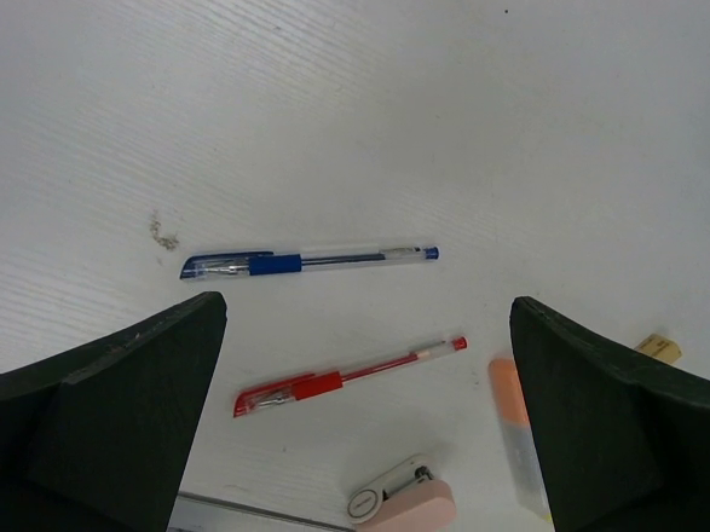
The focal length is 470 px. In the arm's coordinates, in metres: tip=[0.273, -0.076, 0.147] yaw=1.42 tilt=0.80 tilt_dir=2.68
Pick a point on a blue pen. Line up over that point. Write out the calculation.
Blue pen: at (309, 262)
Going straight down, the gripper lands at: (306, 250)
Offset right in the image ≈ 0.001 m
Offset up in the image ≈ -0.007 m
Image right, in the arm's axes = (cos(yaw), sin(yaw)) = (cos(1.42), sin(1.42)) = (0.150, 0.989)
Image up, in the arm's axes = (-sin(yaw), cos(yaw)) = (-0.989, 0.150)
Move = offset right × image right + offset up × image up = 0.001 × (0.150, 0.989) + (-0.007) × (-0.989, 0.150) = (0.007, 0.000) m
New position = tip + move = (0.273, -0.076) + (0.007, 0.000) = (0.280, -0.076) m
Length of the move = √(0.007² + 0.000²) = 0.007 m
Lined up before moving (within 0.02 m)? 0.007 < 0.02, so yes
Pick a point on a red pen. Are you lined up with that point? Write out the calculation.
Red pen: at (348, 377)
Going straight down, the gripper lands at: (306, 250)
Offset right in the image ≈ 0.024 m
Offset up in the image ≈ -0.079 m
Image right, in the arm's axes = (cos(yaw), sin(yaw)) = (cos(1.42), sin(1.42)) = (0.150, 0.989)
Image up, in the arm's axes = (-sin(yaw), cos(yaw)) = (-0.989, 0.150)
Move = offset right × image right + offset up × image up = 0.024 × (0.150, 0.989) + (-0.079) × (-0.989, 0.150) = (0.082, 0.012) m
New position = tip + move = (0.273, -0.076) + (0.082, 0.012) = (0.355, -0.064) m
Length of the move = √(0.082² + 0.012²) = 0.083 m
Lined up (within 0.02 m)? 0.083 ≥ 0.02, so no
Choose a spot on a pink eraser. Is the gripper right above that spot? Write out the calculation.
Pink eraser: at (405, 506)
Going straight down, the gripper lands at: (306, 250)
Offset right in the image ≈ 0.053 m
Offset up in the image ≈ -0.153 m
Image right, in the arm's axes = (cos(yaw), sin(yaw)) = (cos(1.42), sin(1.42)) = (0.150, 0.989)
Image up, in the arm's axes = (-sin(yaw), cos(yaw)) = (-0.989, 0.150)
Move = offset right × image right + offset up × image up = 0.053 × (0.150, 0.989) + (-0.153) × (-0.989, 0.150) = (0.159, 0.029) m
New position = tip + move = (0.273, -0.076) + (0.159, 0.029) = (0.432, -0.047) m
Length of the move = √(0.159² + 0.029²) = 0.162 m
Lined up (within 0.02 m)? 0.162 ≥ 0.02, so no
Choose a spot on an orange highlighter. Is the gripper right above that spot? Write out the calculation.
Orange highlighter: at (514, 417)
Going straight down, the gripper lands at: (306, 250)
Offset right in the image ≈ 0.136 m
Offset up in the image ≈ -0.117 m
Image right, in the arm's axes = (cos(yaw), sin(yaw)) = (cos(1.42), sin(1.42)) = (0.150, 0.989)
Image up, in the arm's axes = (-sin(yaw), cos(yaw)) = (-0.989, 0.150)
Move = offset right × image right + offset up × image up = 0.136 × (0.150, 0.989) + (-0.117) × (-0.989, 0.150) = (0.136, 0.117) m
New position = tip + move = (0.273, -0.076) + (0.136, 0.117) = (0.409, 0.041) m
Length of the move = √(0.136² + 0.117²) = 0.179 m
Lined up (within 0.02 m)? 0.179 ≥ 0.02, so no
